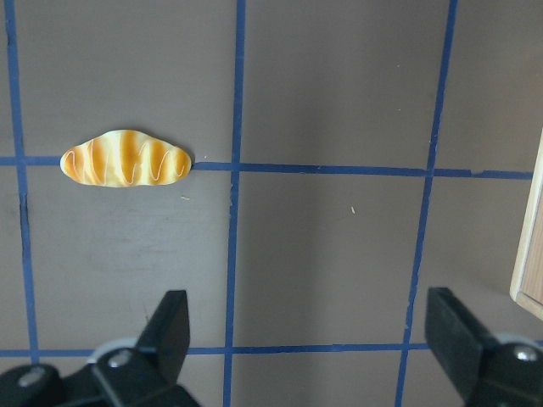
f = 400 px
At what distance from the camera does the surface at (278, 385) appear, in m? I'd estimate 0.53 m.
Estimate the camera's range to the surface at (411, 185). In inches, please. Its depth is about 19 in.
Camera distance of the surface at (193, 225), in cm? Maybe 47 cm.
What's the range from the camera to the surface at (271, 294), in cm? Close to 50 cm.
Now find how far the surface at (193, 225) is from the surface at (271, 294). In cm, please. Looks like 13 cm.
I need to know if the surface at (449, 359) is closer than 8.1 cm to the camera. Nope
